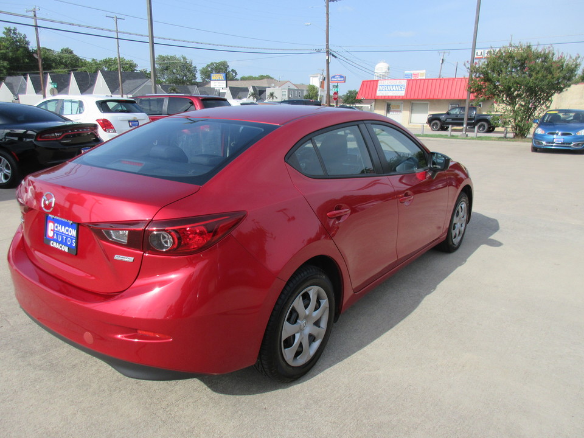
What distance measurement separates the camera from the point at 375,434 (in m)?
2.21

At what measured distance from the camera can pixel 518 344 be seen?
3.10m

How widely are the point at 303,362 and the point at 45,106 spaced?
426 inches

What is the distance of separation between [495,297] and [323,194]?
2.22m

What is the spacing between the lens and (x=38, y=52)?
49469 mm

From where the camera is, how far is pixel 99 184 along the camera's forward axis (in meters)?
2.18

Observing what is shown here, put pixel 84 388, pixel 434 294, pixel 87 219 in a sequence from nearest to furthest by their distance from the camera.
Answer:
pixel 87 219
pixel 84 388
pixel 434 294

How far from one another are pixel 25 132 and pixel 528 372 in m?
7.95

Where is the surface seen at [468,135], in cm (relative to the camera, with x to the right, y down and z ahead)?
(1041, -489, 2533)

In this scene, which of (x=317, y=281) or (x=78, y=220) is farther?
(x=317, y=281)

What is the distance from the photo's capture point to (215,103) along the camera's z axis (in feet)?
38.8

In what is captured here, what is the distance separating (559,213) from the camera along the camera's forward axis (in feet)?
22.4

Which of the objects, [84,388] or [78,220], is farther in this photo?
[84,388]

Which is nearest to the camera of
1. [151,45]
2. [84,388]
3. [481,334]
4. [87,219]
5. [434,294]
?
[87,219]

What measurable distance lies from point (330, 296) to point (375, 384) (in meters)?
0.59

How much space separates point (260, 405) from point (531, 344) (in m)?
2.04

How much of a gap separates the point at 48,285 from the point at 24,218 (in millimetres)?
512

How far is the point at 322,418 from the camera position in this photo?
91.0 inches

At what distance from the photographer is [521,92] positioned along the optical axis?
20594 millimetres

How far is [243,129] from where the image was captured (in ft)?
8.87

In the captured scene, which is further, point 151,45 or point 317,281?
point 151,45

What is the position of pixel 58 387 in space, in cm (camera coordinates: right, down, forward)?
(-135, 97, 249)

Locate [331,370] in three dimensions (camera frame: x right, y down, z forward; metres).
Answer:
(0.25, 0.97, 2.73)
